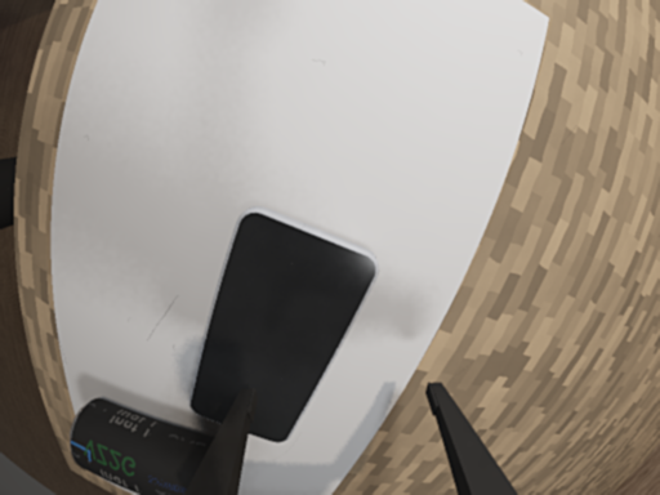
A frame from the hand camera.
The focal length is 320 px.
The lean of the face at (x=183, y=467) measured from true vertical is 27°.
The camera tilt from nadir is 17°.
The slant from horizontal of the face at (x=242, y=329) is 0°.
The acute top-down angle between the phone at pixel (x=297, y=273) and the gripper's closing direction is 66°.
